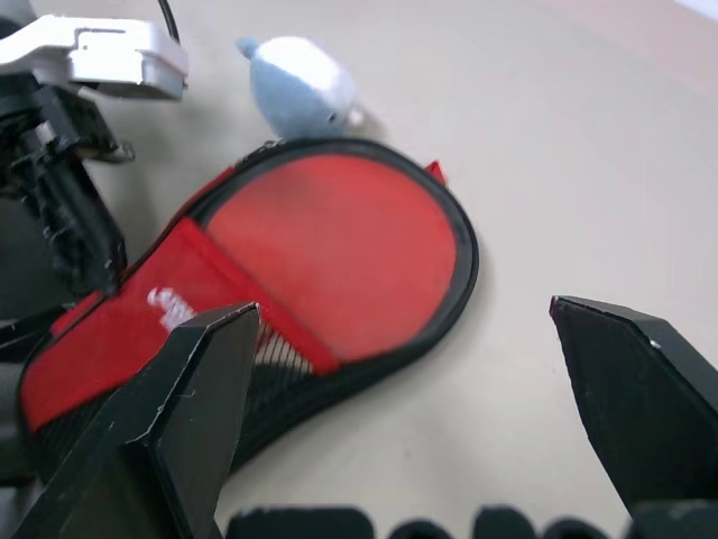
> Where along the depth axis is the surface at 266,181, counting from the camera?
(a) 29.0 cm
(b) 42.3 cm
(a)
> Find the distance between the table tennis paddle at 333,245 and the camera.
(a) 53.7 cm
(b) 27.4 cm
(c) 105.2 cm
(d) 206.0 cm
(b)
> which one is more distant the surface at 220,482 or the surface at 338,330
(a) the surface at 338,330
(b) the surface at 220,482
(a)
> What is the direct line distance between the surface at 220,482 and the table tennis paddle at 333,245?
(a) 20.5 cm
(b) 36.9 cm
(a)
> From this vantage point, how far off is the surface at 220,227?
(a) 26.7 cm
(b) 12.6 cm
(a)
> The surface at 229,265 or the surface at 288,66, farther from camera?
(a) the surface at 229,265
(b) the surface at 288,66
(b)
